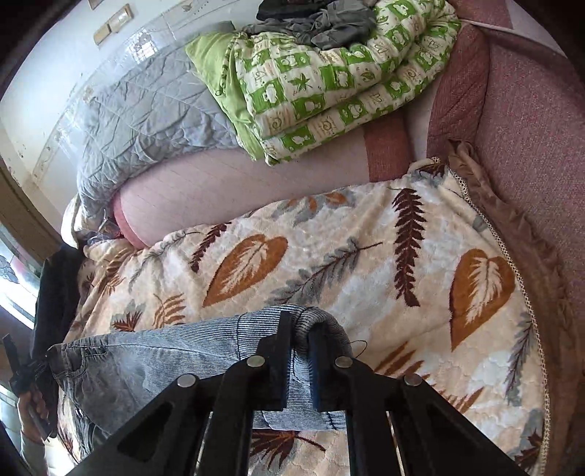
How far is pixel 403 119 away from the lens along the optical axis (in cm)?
34.3

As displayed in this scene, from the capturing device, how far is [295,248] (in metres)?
0.361

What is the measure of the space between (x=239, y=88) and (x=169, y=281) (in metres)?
0.370

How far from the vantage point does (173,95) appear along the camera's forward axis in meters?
0.293

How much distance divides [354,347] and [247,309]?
0.162 metres

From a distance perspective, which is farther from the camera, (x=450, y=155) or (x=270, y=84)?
(x=450, y=155)

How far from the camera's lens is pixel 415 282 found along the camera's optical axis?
10.50 inches

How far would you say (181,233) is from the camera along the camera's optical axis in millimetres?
476

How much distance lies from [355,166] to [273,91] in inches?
8.87

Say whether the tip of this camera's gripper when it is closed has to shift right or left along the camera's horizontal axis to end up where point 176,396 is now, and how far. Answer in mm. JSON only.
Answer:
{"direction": "left", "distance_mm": 40}

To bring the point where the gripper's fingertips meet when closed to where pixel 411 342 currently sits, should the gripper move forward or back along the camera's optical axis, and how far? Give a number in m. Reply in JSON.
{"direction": "forward", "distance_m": 0.097}

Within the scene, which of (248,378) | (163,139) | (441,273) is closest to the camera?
(248,378)

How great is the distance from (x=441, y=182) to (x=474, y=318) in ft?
0.817

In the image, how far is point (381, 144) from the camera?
1.199 ft

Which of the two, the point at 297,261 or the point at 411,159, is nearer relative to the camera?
the point at 297,261

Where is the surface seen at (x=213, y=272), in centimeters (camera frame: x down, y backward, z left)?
(2.6, -38.3, 14.8)

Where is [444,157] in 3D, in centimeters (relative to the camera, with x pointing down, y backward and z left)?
(-19.9, -34.2, -29.2)

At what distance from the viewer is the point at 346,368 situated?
72mm

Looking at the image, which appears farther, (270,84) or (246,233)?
(246,233)

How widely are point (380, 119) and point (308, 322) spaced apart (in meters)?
0.395

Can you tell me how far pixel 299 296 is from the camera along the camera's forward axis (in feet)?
0.988

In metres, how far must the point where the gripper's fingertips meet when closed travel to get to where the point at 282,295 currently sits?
0.188

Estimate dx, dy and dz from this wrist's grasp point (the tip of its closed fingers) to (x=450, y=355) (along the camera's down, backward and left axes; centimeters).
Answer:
(7.8, -7.1, -18.1)

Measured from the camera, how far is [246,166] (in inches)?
15.57

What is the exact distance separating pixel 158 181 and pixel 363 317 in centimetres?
49.9

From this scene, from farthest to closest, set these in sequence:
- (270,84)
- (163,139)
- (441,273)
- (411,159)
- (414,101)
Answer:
(411,159) > (163,139) > (414,101) > (441,273) > (270,84)

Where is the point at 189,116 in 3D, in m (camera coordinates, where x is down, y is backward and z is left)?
(-0.250, -0.308, 0.188)
